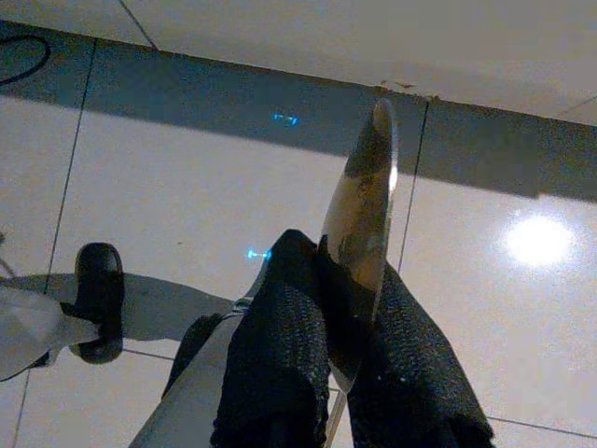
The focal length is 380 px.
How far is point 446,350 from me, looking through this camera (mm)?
64
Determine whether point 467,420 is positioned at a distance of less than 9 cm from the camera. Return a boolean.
True
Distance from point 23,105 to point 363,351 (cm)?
73.3
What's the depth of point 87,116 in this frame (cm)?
60.4
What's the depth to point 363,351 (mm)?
64
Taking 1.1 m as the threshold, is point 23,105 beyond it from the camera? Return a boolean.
False
